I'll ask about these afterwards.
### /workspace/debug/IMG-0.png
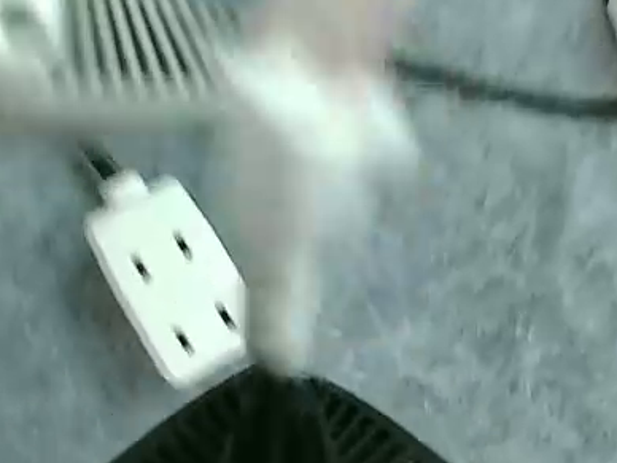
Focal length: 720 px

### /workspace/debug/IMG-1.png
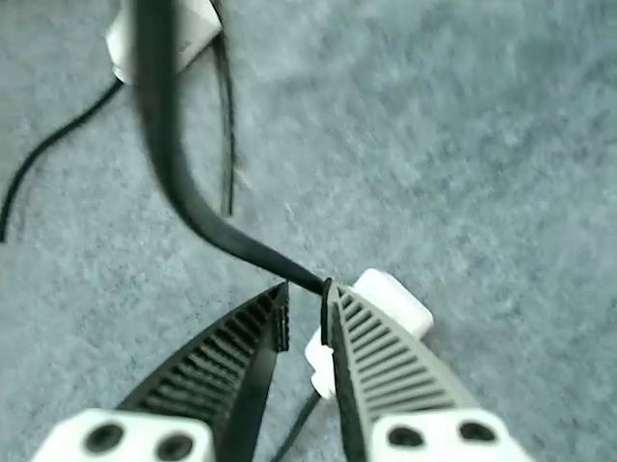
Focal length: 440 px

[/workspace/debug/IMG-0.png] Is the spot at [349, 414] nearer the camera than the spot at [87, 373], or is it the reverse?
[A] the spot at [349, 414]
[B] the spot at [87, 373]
A
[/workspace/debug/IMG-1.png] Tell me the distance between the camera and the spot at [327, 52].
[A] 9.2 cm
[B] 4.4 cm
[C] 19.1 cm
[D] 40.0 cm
C
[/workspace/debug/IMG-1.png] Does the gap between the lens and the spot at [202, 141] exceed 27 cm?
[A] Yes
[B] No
B
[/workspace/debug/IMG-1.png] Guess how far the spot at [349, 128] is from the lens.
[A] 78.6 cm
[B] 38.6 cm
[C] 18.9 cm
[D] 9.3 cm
C
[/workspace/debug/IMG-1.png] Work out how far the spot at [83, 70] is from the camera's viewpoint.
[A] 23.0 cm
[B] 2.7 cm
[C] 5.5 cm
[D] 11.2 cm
A
